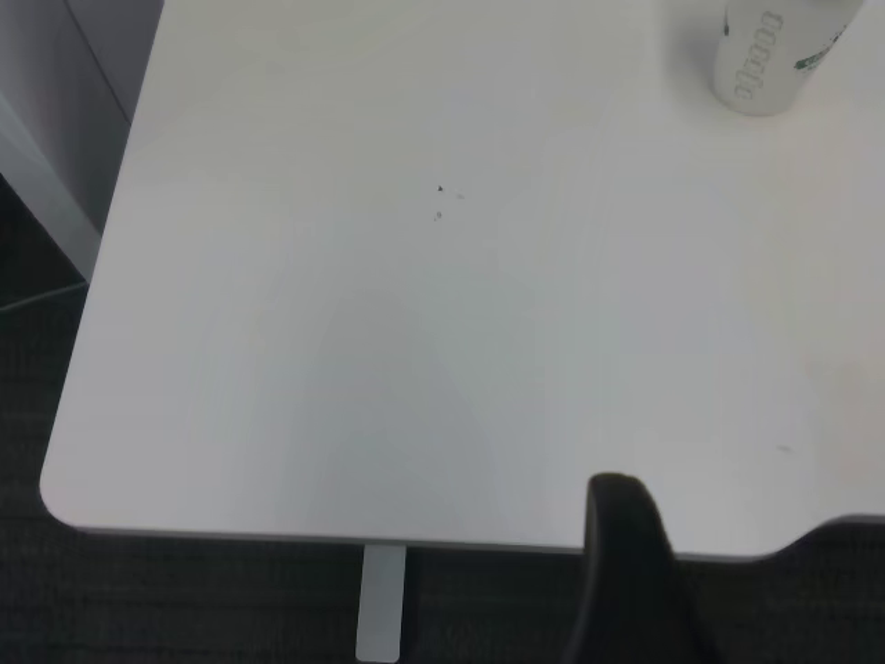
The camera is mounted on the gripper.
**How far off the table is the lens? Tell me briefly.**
The lens's height over the table is 48.3 cm.

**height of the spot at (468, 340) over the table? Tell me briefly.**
The spot at (468, 340) is 0.0 cm above the table.

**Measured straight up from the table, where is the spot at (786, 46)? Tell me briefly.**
Measured up from the table, the spot at (786, 46) is at 6.7 cm.

